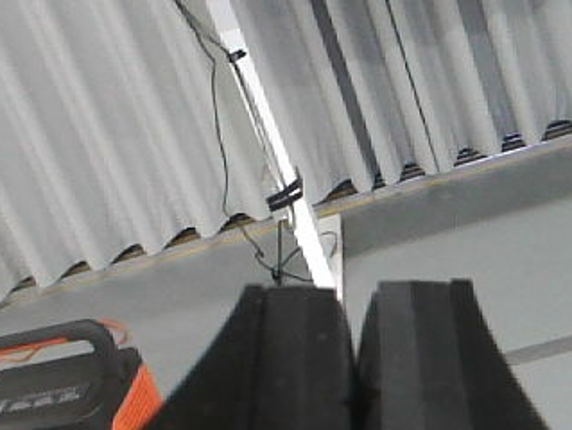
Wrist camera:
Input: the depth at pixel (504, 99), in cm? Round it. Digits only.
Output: 226
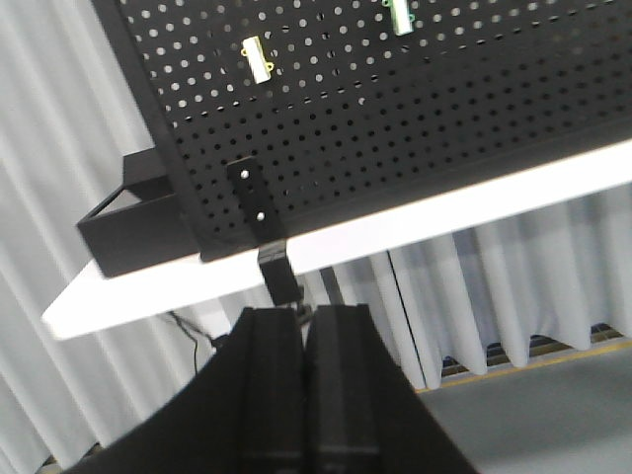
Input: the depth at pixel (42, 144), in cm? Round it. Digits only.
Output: 126
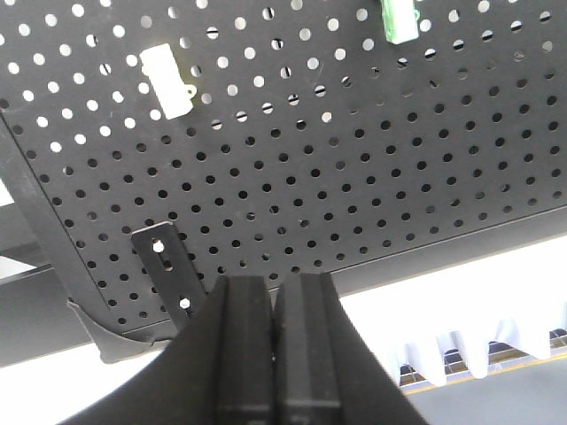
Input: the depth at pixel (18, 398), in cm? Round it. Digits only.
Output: 34
